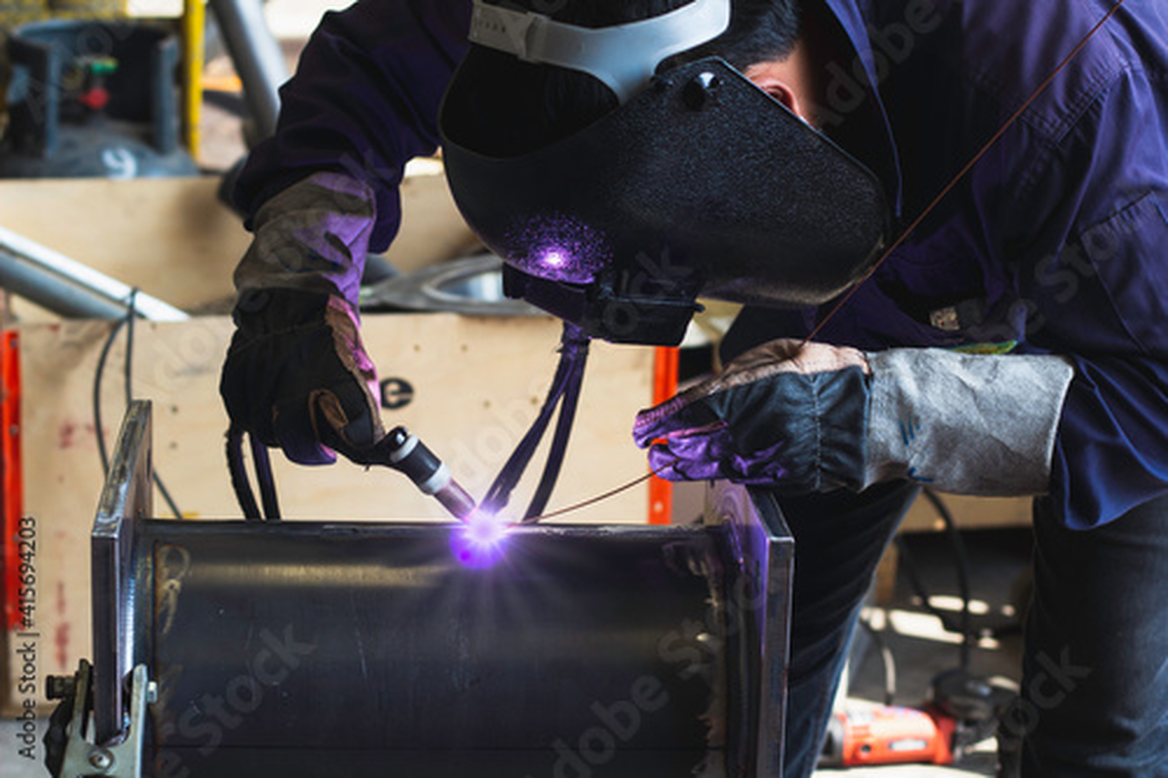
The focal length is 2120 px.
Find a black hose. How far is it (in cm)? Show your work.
Location: (540, 428)
Edge pixels: (498, 512), (582, 335)
Size in pixels = sqrt((582 - 498)^2 + (512 - 335)^2) = 196 px
True size: about 15.9 cm
Depth = focal length * true size / size in pixels = 2120 * 15.9 / 196 = 172.0 cm
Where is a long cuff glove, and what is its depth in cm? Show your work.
Location: (863, 421)
Edge pixels: (634, 431), (1059, 412)
Size in pixels = sqrt((1059 - 634)^2 + (431 - 412)^2) = 425 px
True size: about 30.2 cm
Depth = focal length * true size / size in pixels = 2120 * 30.2 / 425 = 150.6 cm
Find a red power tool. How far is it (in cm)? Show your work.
Location: (921, 725)
Edge pixels: (821, 755), (1014, 695)
Size in pixels = sqrt((1014 - 821)^2 + (755 - 695)^2) = 202 px
True size: about 23.8 cm
Depth = focal length * true size / size in pixels = 2120 * 23.8 / 202 = 249.8 cm
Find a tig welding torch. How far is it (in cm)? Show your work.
Location: (379, 454)
Edge pixels: (230, 470), (449, 473)
Size in pixels = sqrt((449 - 230)^2 + (473 - 470)^2) = 219 px
True size: about 16.4 cm
Depth = focal length * true size / size in pixels = 2120 * 16.4 / 219 = 158.8 cm
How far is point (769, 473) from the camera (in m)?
1.49
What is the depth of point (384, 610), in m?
1.51
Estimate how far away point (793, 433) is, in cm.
147.5
